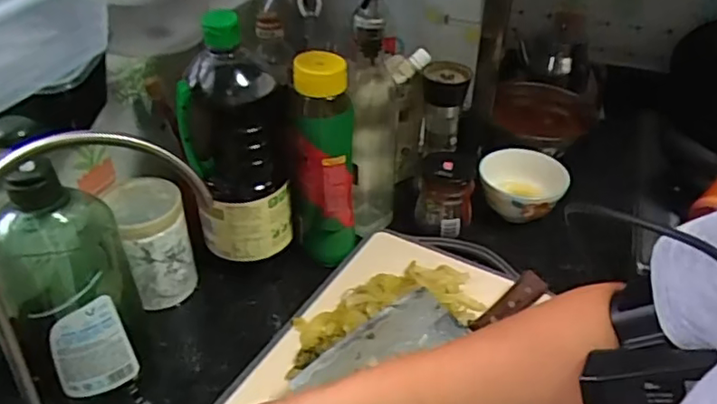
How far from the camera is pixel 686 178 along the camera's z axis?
759 mm

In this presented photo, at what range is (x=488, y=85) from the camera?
0.944m

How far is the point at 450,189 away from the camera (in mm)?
707

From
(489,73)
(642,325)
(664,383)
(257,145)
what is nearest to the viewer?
(664,383)

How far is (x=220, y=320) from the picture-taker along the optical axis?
0.665 meters

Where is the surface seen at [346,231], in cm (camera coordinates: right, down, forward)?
(-1.4, 3.4, 69.6)

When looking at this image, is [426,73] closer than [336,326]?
No

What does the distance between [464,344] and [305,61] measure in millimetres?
342

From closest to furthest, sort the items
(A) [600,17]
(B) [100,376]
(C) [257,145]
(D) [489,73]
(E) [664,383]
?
1. (E) [664,383]
2. (B) [100,376]
3. (C) [257,145]
4. (D) [489,73]
5. (A) [600,17]

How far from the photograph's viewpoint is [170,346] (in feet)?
2.034

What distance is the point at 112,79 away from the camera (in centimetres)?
63.9

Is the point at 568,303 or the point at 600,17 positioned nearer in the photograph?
the point at 568,303

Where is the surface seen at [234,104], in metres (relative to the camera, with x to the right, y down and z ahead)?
(-0.121, -0.095, 0.590)

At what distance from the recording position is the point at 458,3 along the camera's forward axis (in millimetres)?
837

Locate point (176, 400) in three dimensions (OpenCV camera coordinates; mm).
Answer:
(-172, 188, 573)

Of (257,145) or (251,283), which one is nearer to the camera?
(257,145)

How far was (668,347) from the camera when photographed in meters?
0.323

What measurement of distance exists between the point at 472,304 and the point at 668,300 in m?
0.319

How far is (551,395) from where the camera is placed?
1.176ft

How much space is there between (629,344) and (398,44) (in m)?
0.641

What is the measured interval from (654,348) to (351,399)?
0.592 feet

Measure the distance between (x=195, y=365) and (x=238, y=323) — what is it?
0.219 feet
